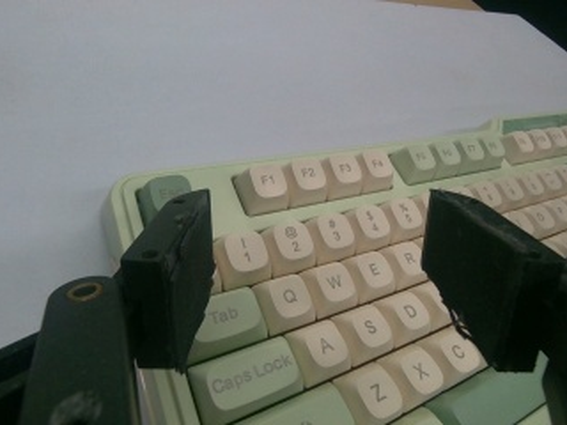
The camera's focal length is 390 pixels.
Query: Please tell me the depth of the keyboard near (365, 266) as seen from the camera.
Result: Roughly 146 mm.
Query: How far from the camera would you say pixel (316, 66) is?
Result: I'd say 291 mm.
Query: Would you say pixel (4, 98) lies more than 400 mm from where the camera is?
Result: no
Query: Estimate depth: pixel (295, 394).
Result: The camera is 117 mm from pixel (295, 394).
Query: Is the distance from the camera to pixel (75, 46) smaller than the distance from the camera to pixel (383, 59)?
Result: yes
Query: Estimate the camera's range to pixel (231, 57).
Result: It's roughly 267 mm from the lens.
